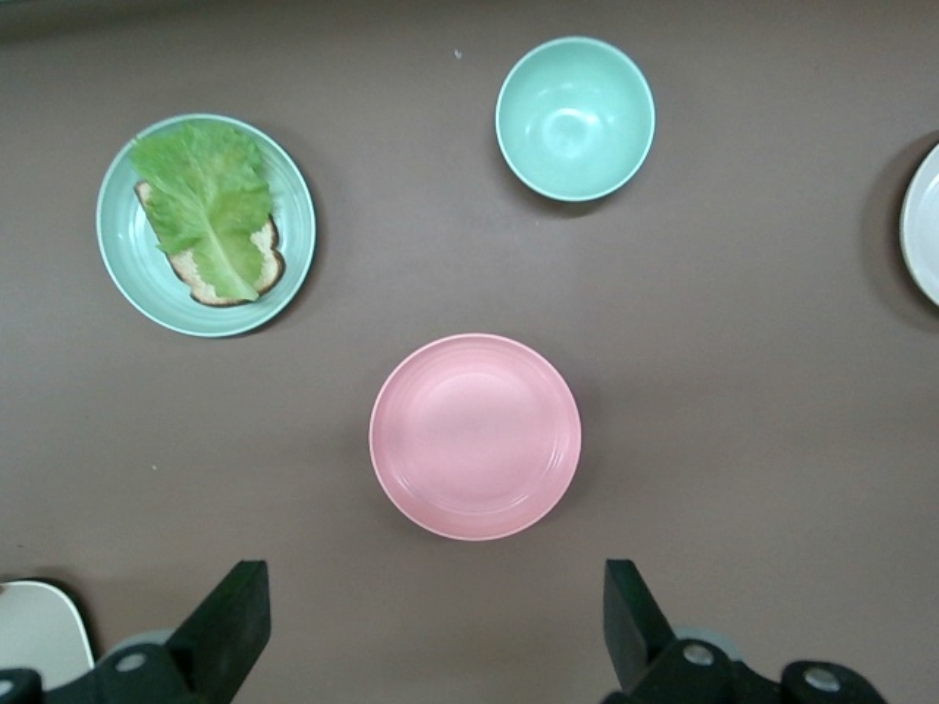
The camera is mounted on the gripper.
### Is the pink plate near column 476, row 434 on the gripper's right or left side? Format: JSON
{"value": "right"}

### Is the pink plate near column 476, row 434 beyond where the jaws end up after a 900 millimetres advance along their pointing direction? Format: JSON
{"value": false}

